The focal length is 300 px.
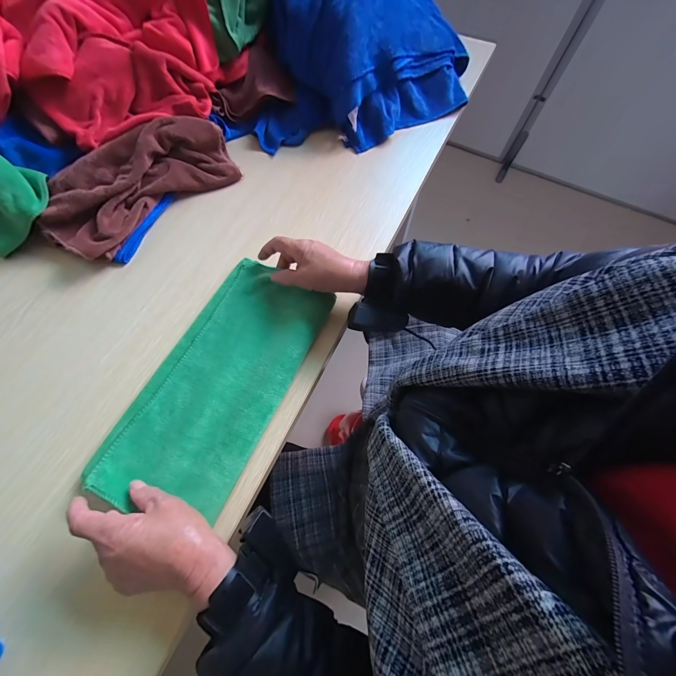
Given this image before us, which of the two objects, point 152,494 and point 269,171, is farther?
point 269,171

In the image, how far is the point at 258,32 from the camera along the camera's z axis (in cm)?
57.4

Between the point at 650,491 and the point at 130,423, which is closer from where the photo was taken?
the point at 650,491

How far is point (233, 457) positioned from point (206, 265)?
11.80 inches

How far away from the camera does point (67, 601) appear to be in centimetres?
30.0

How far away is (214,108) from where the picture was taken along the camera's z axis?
567 millimetres

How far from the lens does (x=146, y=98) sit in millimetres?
493

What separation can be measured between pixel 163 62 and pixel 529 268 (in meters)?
0.618

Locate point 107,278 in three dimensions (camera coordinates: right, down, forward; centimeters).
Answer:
(-34.4, -8.9, 45.2)

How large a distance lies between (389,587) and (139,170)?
23.83 inches

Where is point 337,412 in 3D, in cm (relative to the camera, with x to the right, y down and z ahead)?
(-0.1, 28.7, 115.7)

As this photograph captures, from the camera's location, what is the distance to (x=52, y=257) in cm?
46.5

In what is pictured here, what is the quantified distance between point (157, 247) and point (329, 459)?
444 mm

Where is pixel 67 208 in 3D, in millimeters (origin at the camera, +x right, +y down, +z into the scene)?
(-394, -189, 440)

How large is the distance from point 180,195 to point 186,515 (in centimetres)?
47.9

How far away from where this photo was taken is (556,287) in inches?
8.35

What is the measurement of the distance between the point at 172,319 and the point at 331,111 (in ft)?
1.524

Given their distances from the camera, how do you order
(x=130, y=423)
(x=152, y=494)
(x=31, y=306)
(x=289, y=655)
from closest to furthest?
(x=289, y=655) < (x=152, y=494) < (x=130, y=423) < (x=31, y=306)

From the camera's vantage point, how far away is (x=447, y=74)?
1.936 feet

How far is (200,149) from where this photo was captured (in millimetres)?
508

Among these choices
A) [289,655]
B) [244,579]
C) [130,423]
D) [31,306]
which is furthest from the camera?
[31,306]

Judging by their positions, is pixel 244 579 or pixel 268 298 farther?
pixel 268 298

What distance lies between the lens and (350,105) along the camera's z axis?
526 mm
